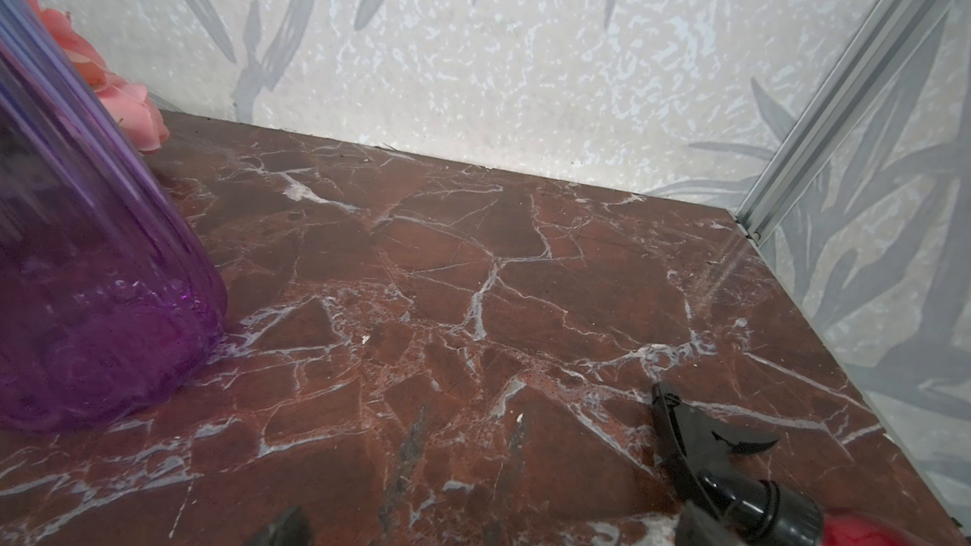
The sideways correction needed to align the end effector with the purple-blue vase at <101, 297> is 145 mm left.
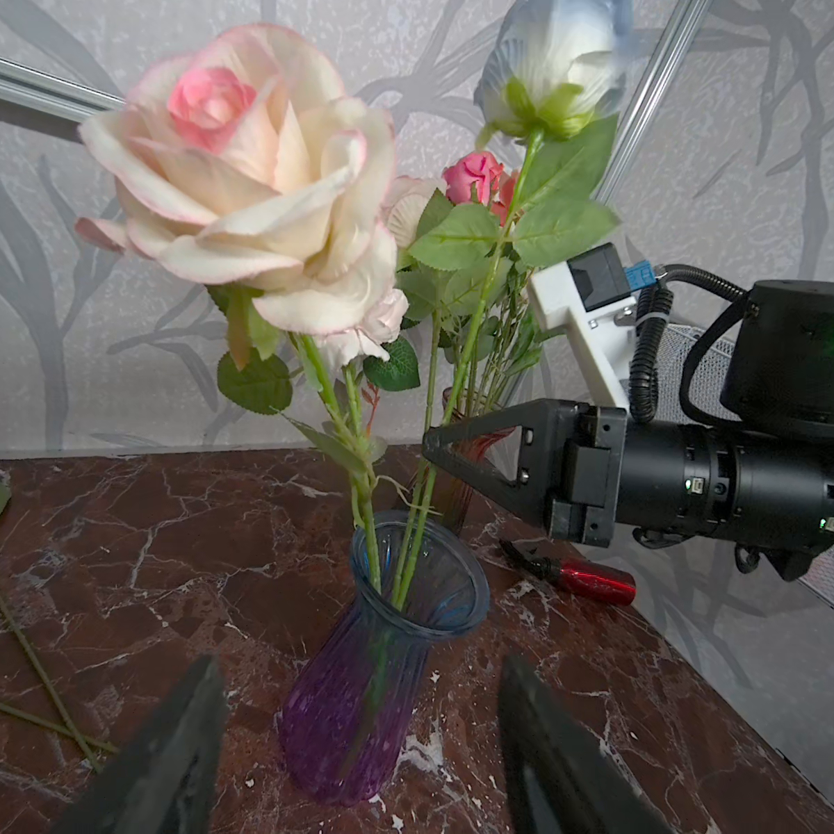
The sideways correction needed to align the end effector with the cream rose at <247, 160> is 24 mm left.
